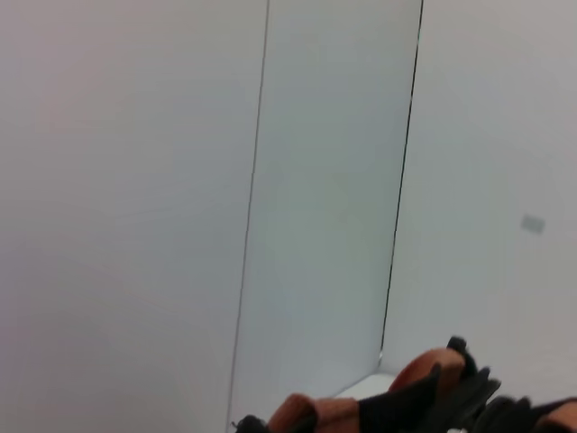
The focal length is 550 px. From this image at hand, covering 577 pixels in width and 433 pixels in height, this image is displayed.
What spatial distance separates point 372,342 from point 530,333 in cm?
23.3

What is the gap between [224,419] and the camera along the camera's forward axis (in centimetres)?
61.6

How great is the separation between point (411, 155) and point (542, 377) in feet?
1.234

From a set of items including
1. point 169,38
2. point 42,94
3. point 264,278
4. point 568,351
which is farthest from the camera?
point 568,351

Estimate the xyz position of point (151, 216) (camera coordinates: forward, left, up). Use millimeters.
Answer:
(496, 118, 3)

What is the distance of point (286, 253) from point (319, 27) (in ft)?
0.909

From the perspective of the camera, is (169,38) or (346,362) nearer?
(169,38)

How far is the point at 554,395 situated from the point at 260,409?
0.420m

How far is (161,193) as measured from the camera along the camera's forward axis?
0.502m

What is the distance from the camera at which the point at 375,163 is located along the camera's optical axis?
2.712 ft

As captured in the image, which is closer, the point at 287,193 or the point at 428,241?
the point at 287,193

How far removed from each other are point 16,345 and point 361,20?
22.80 inches

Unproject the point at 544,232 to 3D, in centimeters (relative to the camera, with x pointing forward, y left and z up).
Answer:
(77.1, -36.5, -1.9)

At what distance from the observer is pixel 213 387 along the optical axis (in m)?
0.592

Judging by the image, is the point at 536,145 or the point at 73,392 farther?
the point at 536,145

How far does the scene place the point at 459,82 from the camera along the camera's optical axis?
83.3 cm

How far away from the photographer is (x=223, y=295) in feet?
1.920

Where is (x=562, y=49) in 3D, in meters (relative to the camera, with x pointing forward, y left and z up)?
(0.747, -0.377, 0.229)

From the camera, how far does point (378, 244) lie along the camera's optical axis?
0.866 meters

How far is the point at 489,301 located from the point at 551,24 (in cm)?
39.7

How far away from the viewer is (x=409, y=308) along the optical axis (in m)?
0.896

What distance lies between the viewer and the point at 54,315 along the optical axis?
43.1 centimetres

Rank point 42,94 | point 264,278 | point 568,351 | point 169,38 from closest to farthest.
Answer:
1. point 42,94
2. point 169,38
3. point 264,278
4. point 568,351
